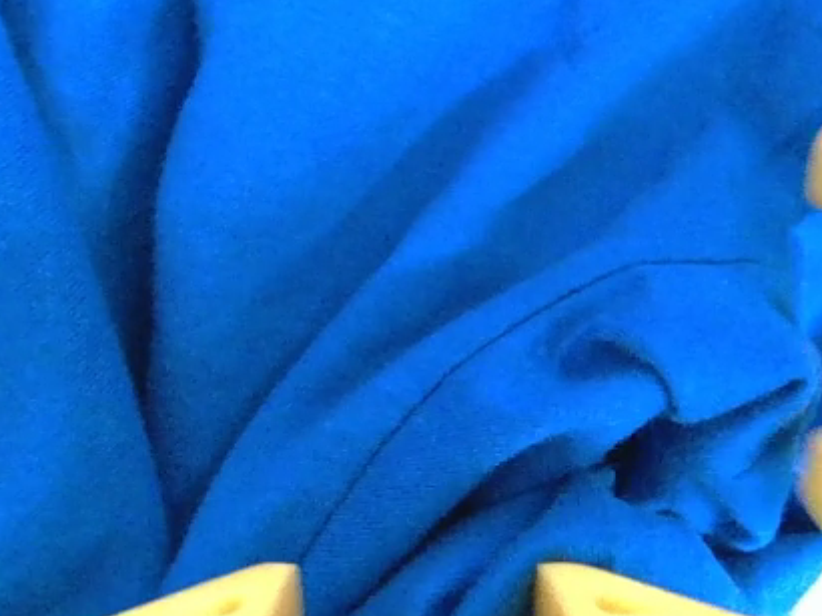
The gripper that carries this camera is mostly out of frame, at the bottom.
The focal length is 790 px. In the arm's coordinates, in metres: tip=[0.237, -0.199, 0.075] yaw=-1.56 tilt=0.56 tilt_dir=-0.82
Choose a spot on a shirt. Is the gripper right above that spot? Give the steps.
Shirt: at (446, 606)
Going straight down, the gripper lands at: (418, 605)
Error right in the image ≈ 0.003 m
Error up in the image ≈ 0.000 m
Image right, in the arm's axes = (cos(yaw), sin(yaw)) = (cos(-1.56), sin(-1.56)) = (0.011, -1.000)
Image up, in the arm's axes = (-sin(yaw), cos(yaw)) = (1.000, 0.011)
Move = error right * image right + error up * image up = 0.003 * (0.011, -1.000) + 0.000 * (1.000, 0.011) = (0.000, -0.003) m
Target = tip + move = (0.237, -0.199) + (0.000, -0.003) = (0.237, -0.202) m
Distance to move = sqrt(0.000^2 + (-0.003)^2) = 0.003 m
Lined up (within 0.02 m)? 0.003 < 0.02, so yes
